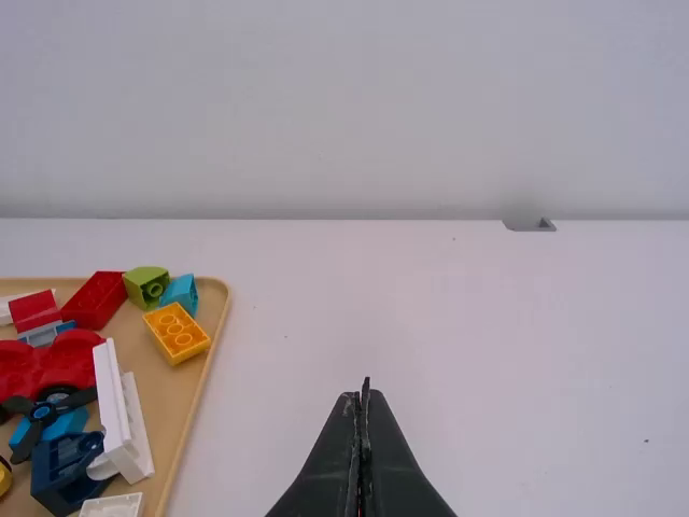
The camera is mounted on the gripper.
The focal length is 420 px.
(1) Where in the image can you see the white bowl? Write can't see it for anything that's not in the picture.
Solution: can't see it
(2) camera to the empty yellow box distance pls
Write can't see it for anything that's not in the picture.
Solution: can't see it
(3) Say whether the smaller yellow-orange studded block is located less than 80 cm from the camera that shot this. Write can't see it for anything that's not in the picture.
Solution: yep
